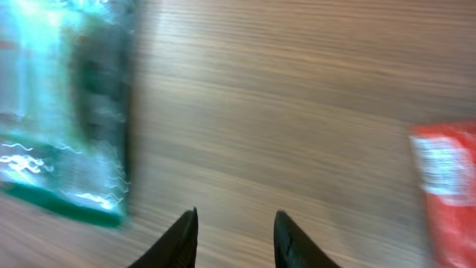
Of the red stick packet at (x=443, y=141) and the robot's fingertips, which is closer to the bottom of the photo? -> the robot's fingertips
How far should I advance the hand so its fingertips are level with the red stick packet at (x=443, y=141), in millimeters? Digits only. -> 53
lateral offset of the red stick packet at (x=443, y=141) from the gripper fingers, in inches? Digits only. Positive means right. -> 4.7
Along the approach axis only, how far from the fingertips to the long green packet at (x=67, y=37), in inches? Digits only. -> 5.5
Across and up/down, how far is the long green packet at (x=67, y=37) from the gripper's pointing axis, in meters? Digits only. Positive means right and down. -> -0.141, -0.061
